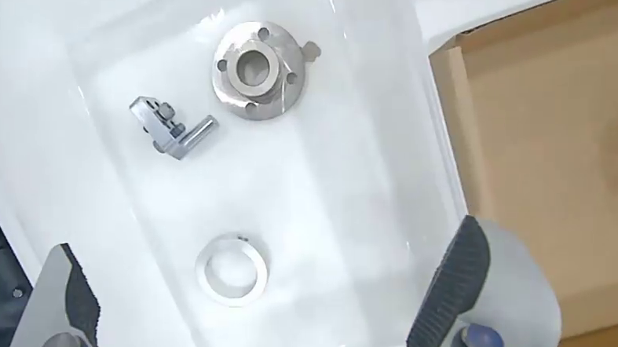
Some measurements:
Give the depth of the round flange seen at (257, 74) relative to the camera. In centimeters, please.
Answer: 24.0
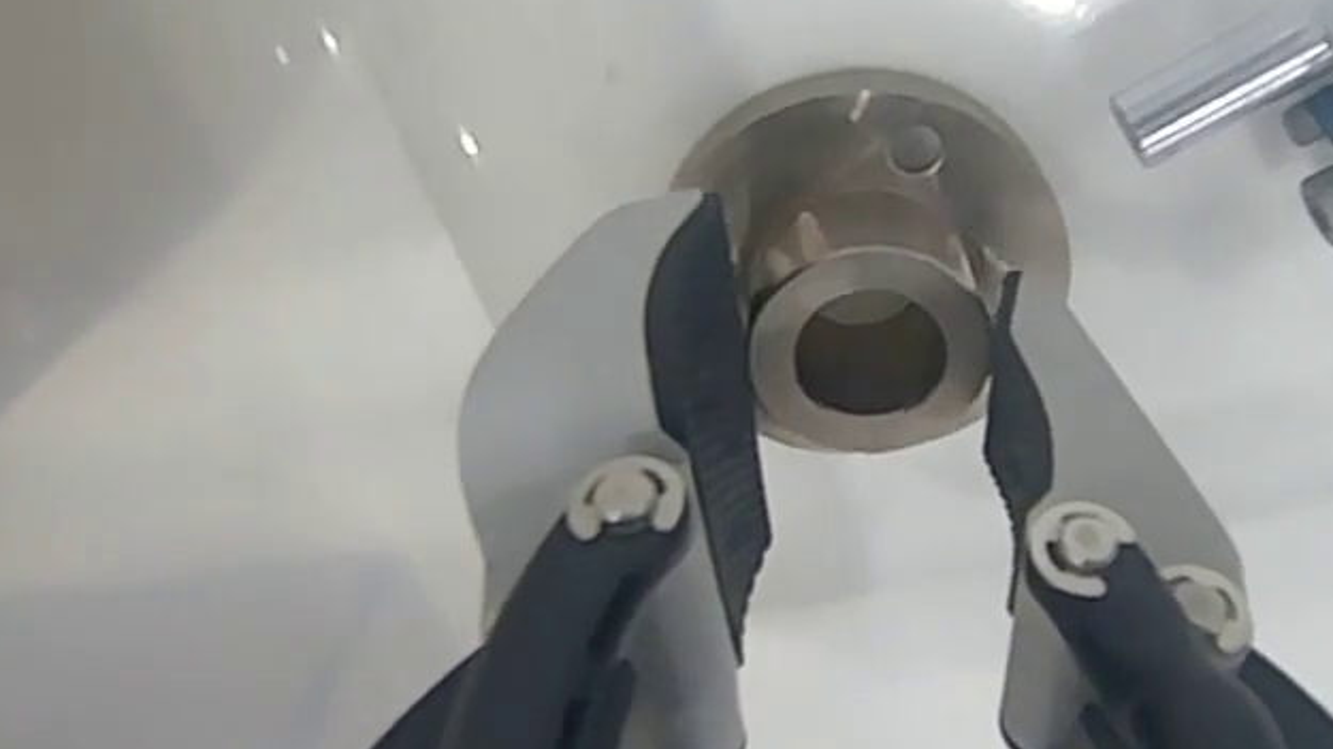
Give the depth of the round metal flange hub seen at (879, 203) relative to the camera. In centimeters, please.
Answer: 13.1
